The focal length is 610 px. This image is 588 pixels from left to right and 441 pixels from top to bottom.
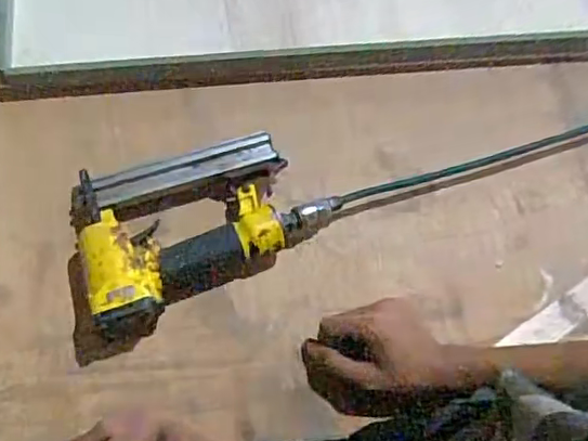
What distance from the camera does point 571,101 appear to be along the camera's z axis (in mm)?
802

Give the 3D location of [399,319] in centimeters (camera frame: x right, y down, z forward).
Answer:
(9.2, 8.8, 56.7)

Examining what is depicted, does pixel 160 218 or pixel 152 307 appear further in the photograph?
pixel 160 218

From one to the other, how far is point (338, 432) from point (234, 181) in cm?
26.3

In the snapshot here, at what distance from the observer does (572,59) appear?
78.3cm

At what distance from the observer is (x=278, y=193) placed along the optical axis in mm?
650

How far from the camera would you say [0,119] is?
0.614 meters

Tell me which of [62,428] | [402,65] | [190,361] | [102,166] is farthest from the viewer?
[402,65]

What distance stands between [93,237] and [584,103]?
0.612 m

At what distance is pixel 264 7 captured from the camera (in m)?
1.044

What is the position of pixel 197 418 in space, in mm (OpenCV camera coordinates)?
(-89, 183, 556)

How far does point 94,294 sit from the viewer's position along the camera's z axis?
1.725 feet

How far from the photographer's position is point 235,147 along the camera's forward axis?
2.070 feet

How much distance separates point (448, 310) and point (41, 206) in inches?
17.05

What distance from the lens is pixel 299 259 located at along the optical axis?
629 millimetres

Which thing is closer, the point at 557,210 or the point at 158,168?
the point at 158,168

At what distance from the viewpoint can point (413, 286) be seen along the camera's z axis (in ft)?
2.121

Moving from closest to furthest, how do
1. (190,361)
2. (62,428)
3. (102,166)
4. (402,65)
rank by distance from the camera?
(62,428) → (190,361) → (102,166) → (402,65)

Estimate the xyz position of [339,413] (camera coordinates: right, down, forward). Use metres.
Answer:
(0.040, 0.179, 0.578)

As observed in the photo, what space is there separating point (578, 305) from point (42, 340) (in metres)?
0.525

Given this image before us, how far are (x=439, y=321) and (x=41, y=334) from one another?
1.279 feet

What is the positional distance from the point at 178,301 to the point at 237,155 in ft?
0.532

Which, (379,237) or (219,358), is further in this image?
(379,237)
